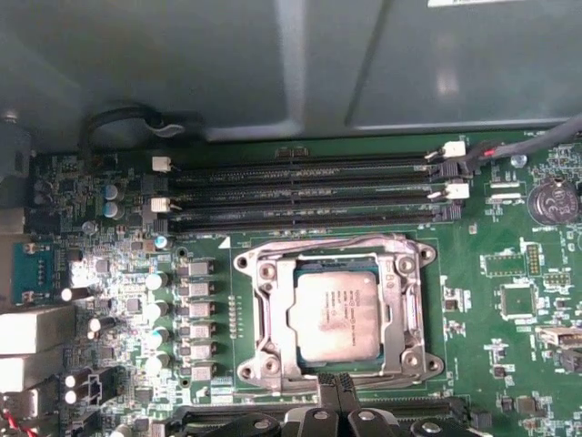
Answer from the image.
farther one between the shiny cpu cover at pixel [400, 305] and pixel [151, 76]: shiny cpu cover at pixel [400, 305]
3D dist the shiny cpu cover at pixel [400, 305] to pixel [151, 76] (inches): 6
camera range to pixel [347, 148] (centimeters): 19
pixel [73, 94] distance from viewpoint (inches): 5
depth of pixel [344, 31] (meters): 0.10
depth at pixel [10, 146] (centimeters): 15
